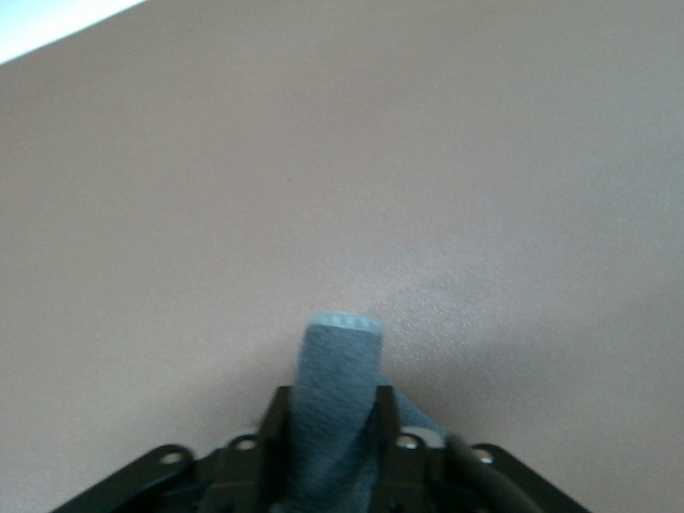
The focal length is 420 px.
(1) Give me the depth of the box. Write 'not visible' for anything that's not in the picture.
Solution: not visible
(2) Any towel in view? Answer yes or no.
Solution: Yes.
